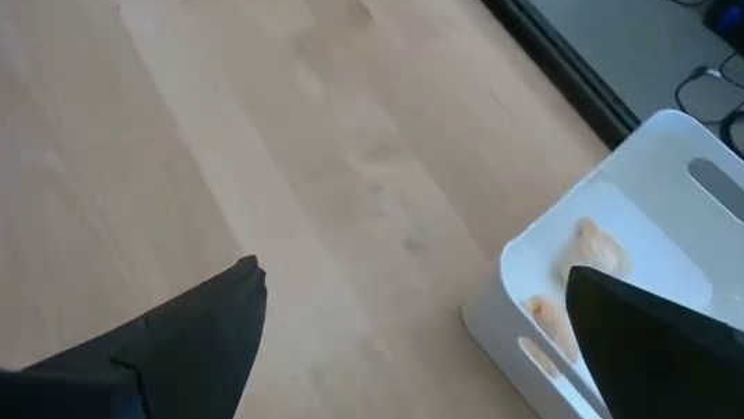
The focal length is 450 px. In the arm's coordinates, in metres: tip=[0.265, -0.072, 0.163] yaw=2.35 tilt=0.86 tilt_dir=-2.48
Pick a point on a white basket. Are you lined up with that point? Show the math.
White basket: pixel (739, 270)
Where the gripper would land if lowered straight down: (359, 376)
Gap right in the picture ≈ 0.260 m
Gap up in the picture ≈ 0.072 m
Picture right, in the arm's axes = (cos(yaw), sin(yaw)) = (cos(2.35), sin(2.35)) = (-0.703, 0.711)
Picture up, in the arm's axes = (-sin(yaw), cos(yaw)) = (-0.711, -0.703)
Move = gap right × picture right + gap up × picture up = 0.260 × (-0.703, 0.711) + 0.072 × (-0.711, -0.703) = (-0.234, 0.134) m
Target = tip + move = (0.265, -0.072) + (-0.234, 0.134) = (0.031, 0.062) m
Length of the move = √((-0.234)² + 0.134²) = 0.270 m
Lined up (within 0.02 m)? 0.270 ≥ 0.02, so no
